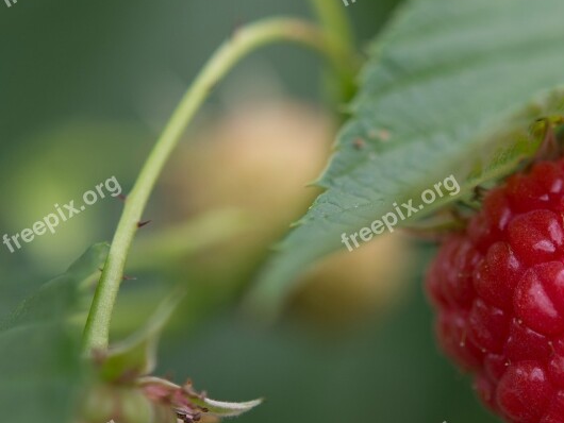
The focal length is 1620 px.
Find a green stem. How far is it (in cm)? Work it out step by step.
Position in the image: (169, 142)
Endpoints: (83, 337), (275, 18)
Apparent size = √((275 − 83)² + (337 − 18)²) = 372 px
Actual size ≈ 2.5 cm
Distance = focal length × actual size / apparent size = 1620 × 2.5 / 372 = 10.9 cm
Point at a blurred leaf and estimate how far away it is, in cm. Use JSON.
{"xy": [139, 345], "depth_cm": 9.5}
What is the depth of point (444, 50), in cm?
12.4
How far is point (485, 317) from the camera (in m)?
0.10
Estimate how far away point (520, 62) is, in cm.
11.9
